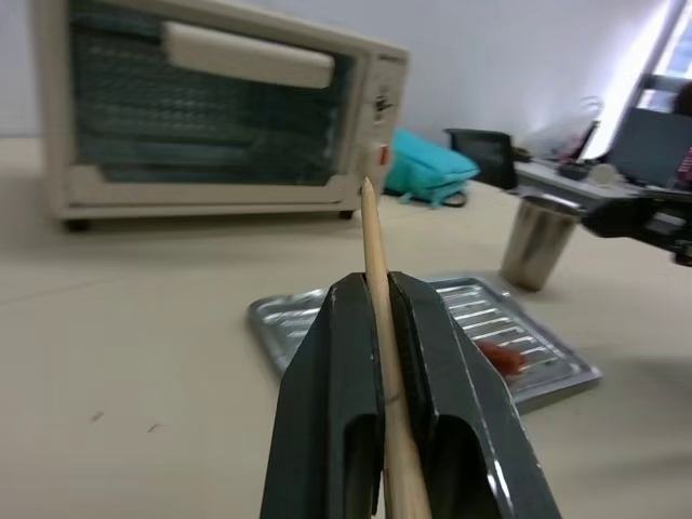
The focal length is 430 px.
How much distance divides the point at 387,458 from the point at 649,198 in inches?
13.71

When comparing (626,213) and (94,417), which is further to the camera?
(626,213)

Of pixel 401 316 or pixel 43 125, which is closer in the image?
pixel 401 316

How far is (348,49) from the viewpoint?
383mm

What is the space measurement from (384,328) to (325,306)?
12 mm

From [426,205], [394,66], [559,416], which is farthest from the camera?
[426,205]

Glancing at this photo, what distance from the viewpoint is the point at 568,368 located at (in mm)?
316

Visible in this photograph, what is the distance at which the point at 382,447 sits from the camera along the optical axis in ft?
0.200

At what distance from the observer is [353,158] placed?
1.579ft

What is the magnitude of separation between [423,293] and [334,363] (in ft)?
0.085

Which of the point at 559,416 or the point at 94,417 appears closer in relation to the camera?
the point at 94,417

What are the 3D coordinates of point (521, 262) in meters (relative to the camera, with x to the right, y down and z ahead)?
(0.186, 0.001, 0.451)

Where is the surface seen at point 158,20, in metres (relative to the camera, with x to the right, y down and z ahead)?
(-0.134, -0.173, 0.301)

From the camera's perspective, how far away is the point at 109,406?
8.14 inches

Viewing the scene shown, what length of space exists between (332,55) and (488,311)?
26.8 centimetres

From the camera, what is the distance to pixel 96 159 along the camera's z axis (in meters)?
0.335

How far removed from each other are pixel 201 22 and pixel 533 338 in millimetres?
356

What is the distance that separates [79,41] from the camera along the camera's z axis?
297 mm

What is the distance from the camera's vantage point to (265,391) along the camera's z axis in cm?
23.5

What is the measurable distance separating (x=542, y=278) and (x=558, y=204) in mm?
79

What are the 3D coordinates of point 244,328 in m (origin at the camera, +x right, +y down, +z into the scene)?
(-0.067, 0.045, 0.285)

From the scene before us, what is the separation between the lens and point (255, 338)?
0.907 ft

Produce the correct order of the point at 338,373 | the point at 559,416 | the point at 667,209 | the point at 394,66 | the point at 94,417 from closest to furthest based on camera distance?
the point at 338,373 → the point at 94,417 → the point at 559,416 → the point at 667,209 → the point at 394,66
